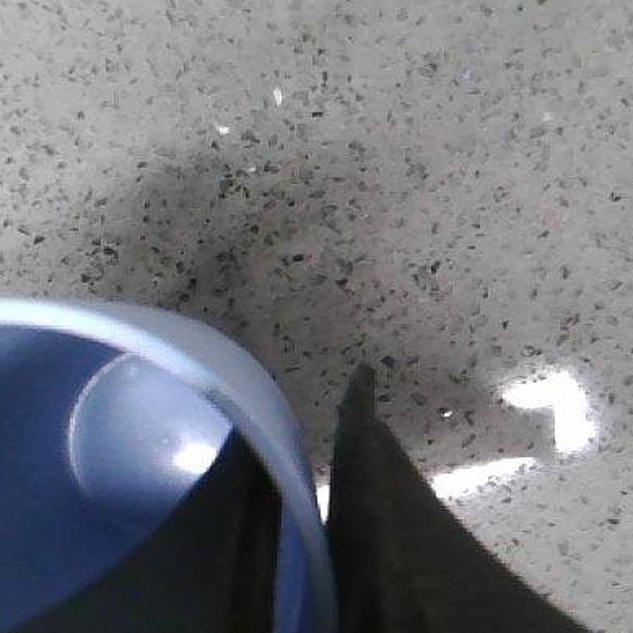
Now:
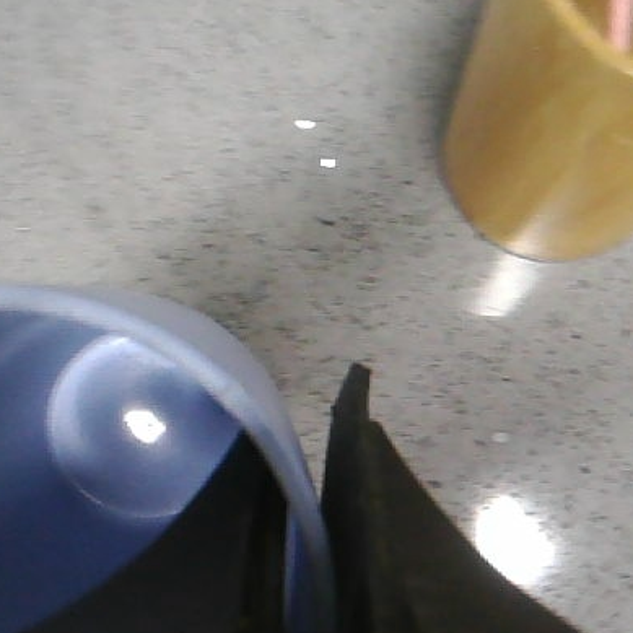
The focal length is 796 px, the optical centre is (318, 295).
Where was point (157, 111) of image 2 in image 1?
out of view
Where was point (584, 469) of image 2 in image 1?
out of view
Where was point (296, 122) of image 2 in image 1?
out of view
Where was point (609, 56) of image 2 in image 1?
out of view
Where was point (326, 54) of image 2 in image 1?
out of view
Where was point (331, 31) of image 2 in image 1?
out of view
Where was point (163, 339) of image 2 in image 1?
moved
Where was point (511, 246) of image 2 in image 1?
out of view
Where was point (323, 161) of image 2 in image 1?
out of view
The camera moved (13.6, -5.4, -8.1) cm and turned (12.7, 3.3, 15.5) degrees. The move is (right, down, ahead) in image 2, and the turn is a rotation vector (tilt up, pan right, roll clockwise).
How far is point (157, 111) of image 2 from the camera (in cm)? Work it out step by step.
In image 1: out of view, so can't triangulate
Depth ≈ 30.2 cm
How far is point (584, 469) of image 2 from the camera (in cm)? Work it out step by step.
In image 1: out of view, so can't triangulate
Depth ≈ 26.9 cm
